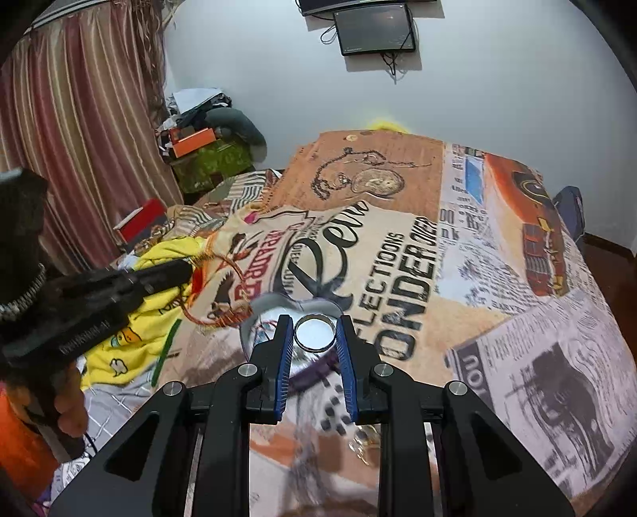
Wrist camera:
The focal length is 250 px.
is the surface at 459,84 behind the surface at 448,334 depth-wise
Yes.

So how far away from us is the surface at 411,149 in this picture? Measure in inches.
23.8 in.

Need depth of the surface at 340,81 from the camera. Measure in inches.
44.0 in.

